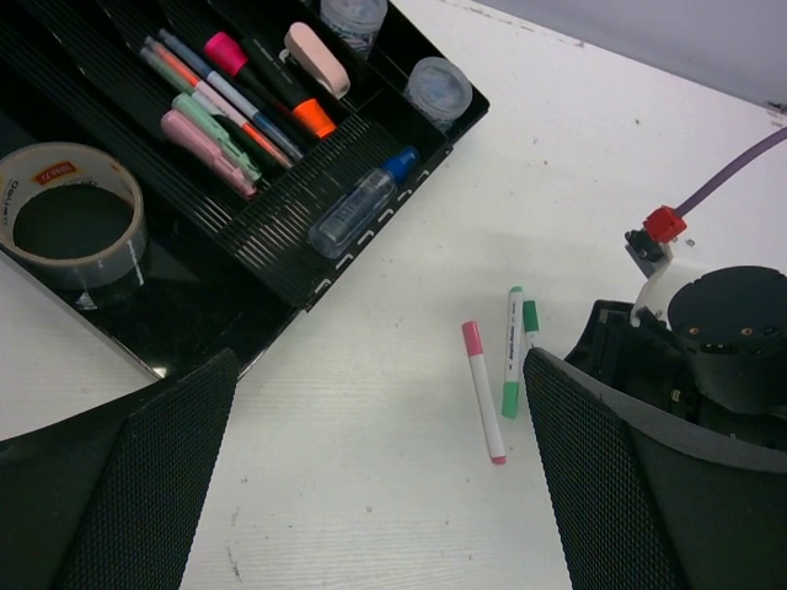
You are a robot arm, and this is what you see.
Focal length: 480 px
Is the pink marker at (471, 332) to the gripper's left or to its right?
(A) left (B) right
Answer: B
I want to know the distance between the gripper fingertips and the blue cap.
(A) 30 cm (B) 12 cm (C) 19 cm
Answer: A
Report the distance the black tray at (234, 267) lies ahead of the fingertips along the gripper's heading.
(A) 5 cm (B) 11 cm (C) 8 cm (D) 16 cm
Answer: D
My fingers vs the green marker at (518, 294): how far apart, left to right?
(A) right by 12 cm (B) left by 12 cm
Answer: A
